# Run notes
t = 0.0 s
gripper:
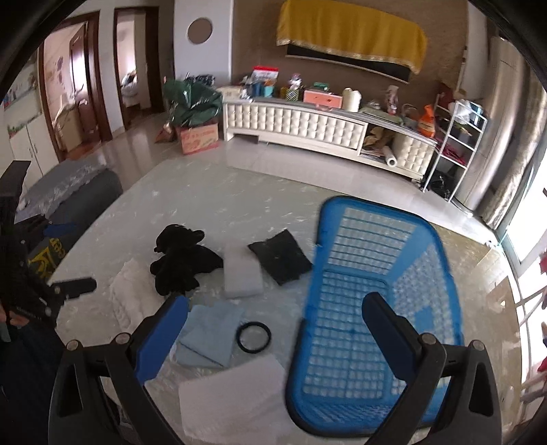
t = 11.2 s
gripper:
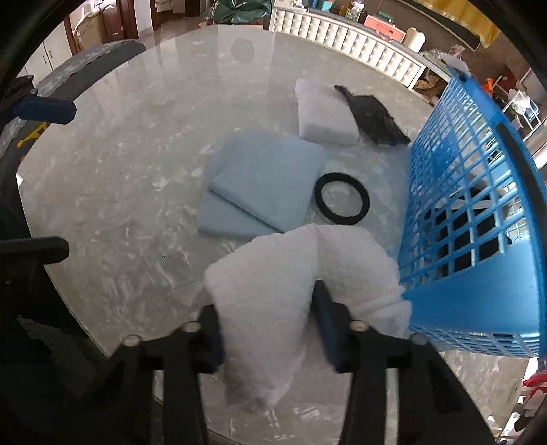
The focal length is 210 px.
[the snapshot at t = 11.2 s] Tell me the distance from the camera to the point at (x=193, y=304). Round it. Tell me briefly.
Its depth is about 4 inches.
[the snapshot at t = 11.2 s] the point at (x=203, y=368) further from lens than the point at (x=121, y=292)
no
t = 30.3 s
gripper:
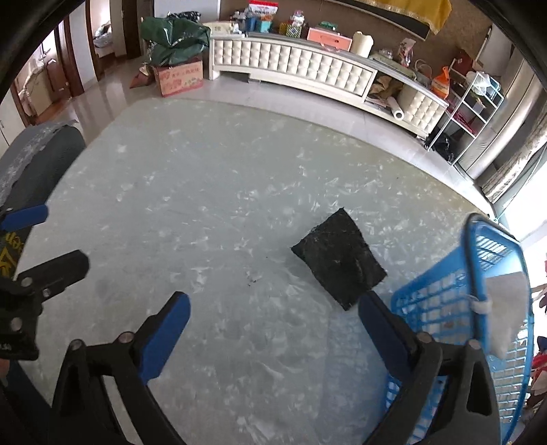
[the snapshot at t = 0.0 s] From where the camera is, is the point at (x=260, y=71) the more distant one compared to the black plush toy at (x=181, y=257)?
yes
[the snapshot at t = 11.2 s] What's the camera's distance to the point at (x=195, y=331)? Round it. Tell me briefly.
The camera is 3 inches from the point at (x=195, y=331).
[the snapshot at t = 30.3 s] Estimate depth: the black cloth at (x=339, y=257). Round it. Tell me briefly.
7 inches from the camera.
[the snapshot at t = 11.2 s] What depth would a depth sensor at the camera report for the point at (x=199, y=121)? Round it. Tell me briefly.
The camera is 6 inches from the point at (x=199, y=121).
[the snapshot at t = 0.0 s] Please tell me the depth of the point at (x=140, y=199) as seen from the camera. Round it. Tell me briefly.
Looks like 15 inches.
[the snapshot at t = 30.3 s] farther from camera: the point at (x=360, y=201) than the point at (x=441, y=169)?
no
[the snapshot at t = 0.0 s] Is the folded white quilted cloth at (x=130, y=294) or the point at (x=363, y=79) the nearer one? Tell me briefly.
The folded white quilted cloth at (x=130, y=294) is closer.
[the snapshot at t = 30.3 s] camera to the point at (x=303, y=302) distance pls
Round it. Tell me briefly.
Maybe 7 inches.
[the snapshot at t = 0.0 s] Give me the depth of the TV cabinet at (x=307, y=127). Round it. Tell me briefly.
Close to 52 inches.
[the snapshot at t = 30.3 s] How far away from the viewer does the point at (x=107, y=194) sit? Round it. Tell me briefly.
The depth is 8 inches.
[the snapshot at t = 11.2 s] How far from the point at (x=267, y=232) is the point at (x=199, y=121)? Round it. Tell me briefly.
The distance is about 5 inches.
